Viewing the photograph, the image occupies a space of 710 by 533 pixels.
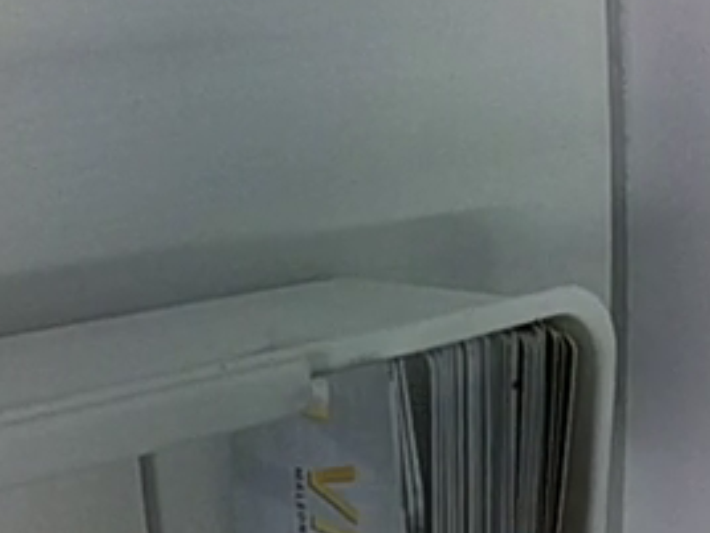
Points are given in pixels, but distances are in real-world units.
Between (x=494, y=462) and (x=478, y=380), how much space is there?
0.016 m

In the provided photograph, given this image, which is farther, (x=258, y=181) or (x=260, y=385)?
(x=258, y=181)

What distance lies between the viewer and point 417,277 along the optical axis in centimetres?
21.2

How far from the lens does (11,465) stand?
9.8 cm

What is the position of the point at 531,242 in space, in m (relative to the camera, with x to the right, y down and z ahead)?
(0.046, -0.006, 0.235)

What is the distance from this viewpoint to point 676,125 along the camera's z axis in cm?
26.5

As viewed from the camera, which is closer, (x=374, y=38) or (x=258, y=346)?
(x=258, y=346)

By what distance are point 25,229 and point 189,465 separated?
0.192 feet

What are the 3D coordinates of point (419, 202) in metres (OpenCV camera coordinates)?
(0.015, -0.015, 0.209)

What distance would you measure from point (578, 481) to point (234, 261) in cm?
8.0

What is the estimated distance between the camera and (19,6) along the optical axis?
0.481 ft

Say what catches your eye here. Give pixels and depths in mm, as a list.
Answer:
- credit cards (494, 510): 154 mm

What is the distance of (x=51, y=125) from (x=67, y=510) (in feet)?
0.230

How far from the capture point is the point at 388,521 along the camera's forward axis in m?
0.145

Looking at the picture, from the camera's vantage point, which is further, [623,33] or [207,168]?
[623,33]

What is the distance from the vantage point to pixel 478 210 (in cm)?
22.2

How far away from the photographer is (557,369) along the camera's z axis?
6.30 inches

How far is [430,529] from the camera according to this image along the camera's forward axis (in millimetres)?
145
